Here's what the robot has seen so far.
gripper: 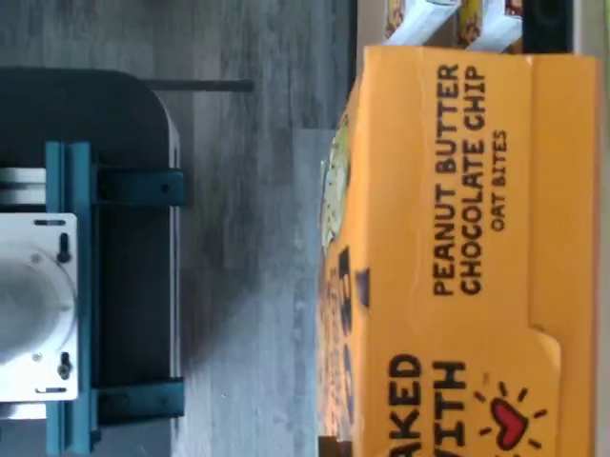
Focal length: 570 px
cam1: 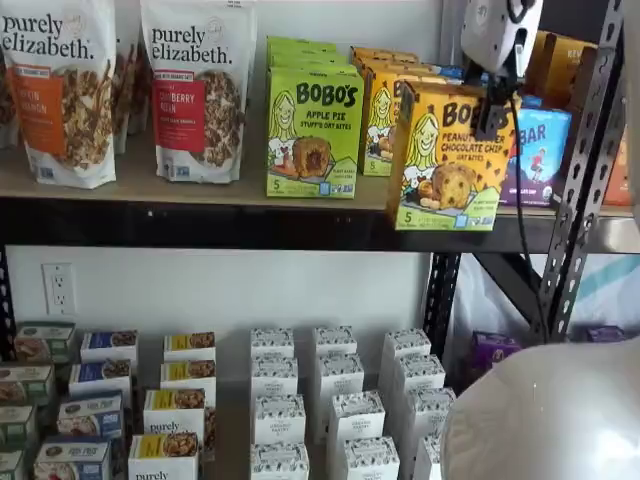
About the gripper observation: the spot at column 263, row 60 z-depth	101 cm
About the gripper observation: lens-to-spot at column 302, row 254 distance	101 cm
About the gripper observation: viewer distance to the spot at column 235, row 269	100 cm
